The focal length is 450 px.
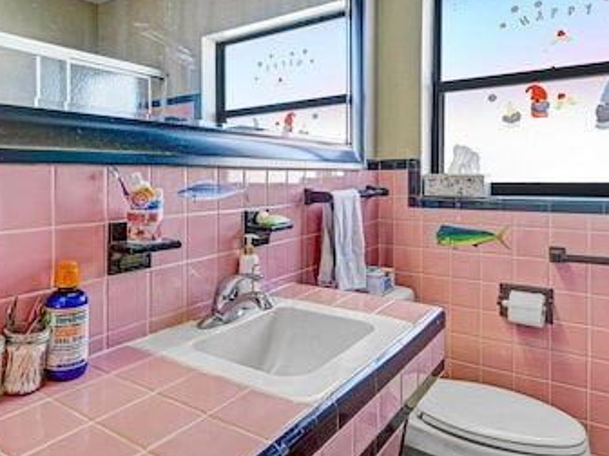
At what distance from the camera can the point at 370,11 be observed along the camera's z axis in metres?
1.97

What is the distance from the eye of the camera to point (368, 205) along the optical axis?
80.6 inches

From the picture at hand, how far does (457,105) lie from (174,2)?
1.40 metres

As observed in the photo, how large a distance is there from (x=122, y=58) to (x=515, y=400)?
5.28 ft

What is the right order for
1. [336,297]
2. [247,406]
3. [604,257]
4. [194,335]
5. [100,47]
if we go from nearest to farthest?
1. [247,406]
2. [100,47]
3. [194,335]
4. [336,297]
5. [604,257]

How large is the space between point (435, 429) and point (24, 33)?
1.53 metres

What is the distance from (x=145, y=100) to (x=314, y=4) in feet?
3.10

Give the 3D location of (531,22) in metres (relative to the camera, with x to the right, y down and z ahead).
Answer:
(0.89, -0.84, 1.91)

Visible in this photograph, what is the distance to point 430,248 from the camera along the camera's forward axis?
202 cm

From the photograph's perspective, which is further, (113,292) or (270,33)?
(270,33)

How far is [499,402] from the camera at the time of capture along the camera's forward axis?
1.66 m

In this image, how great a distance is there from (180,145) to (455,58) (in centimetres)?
149

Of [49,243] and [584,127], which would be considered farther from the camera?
[584,127]

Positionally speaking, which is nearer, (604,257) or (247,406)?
(247,406)

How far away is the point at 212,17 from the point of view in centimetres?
120

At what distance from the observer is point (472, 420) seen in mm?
1514

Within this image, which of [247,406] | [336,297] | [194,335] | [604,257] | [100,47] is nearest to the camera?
[247,406]

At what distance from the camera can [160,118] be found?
39.7 inches

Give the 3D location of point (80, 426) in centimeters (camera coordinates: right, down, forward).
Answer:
(-32, 28, 62)

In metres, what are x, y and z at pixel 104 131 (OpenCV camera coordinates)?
(-0.40, -0.19, 0.83)

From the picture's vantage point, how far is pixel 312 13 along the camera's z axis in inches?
64.6

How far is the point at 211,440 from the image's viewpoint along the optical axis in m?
0.62

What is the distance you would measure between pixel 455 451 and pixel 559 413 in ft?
1.25
